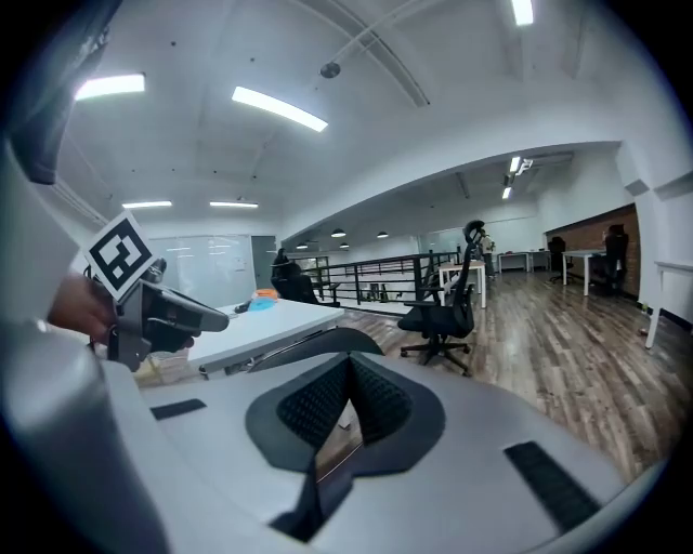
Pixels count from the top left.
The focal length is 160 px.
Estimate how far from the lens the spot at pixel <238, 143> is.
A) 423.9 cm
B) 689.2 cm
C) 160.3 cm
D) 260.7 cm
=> D
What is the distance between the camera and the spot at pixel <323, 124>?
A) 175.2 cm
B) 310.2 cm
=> A
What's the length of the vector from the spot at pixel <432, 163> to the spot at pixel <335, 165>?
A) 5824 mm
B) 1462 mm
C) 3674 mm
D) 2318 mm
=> D
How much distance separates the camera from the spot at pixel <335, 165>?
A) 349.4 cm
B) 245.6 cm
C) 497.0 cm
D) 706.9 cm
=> A
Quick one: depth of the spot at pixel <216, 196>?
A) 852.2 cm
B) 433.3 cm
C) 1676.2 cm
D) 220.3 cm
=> B
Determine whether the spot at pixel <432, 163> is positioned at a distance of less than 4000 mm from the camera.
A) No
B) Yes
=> B
